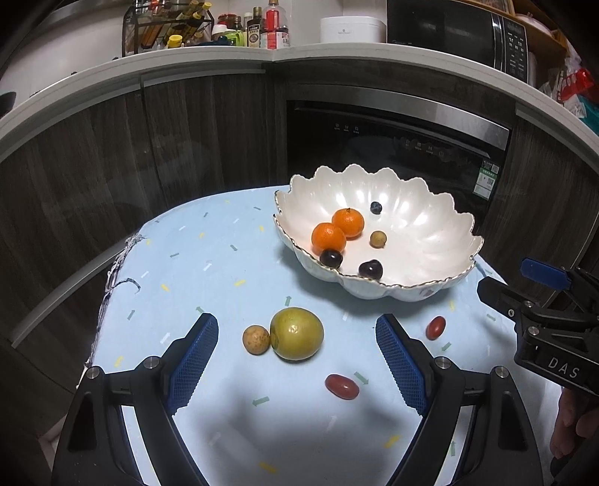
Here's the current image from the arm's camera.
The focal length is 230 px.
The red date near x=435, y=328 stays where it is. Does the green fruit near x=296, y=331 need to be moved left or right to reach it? Right
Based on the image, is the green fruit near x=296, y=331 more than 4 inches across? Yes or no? No
